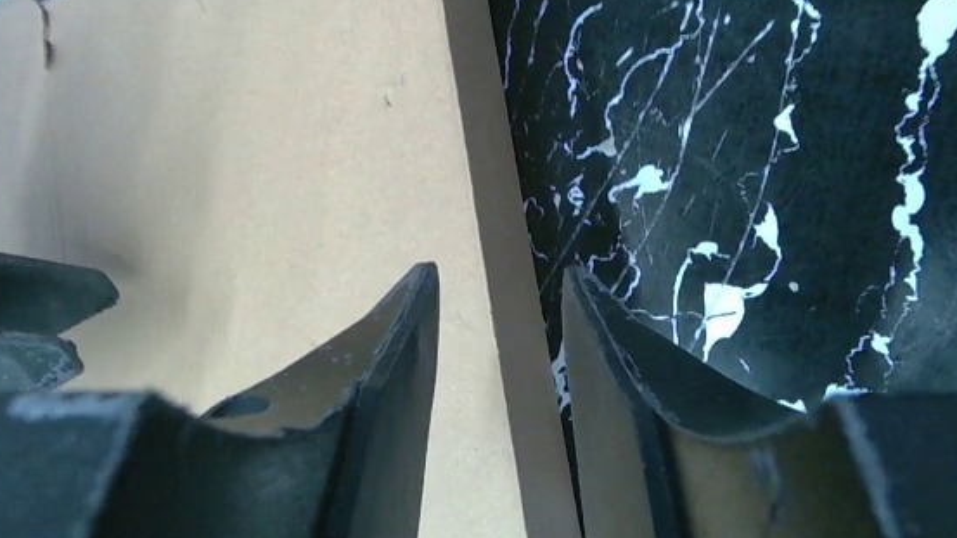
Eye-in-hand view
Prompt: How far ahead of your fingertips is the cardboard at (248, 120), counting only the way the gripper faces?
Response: 3.2 inches

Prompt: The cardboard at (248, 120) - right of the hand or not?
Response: No

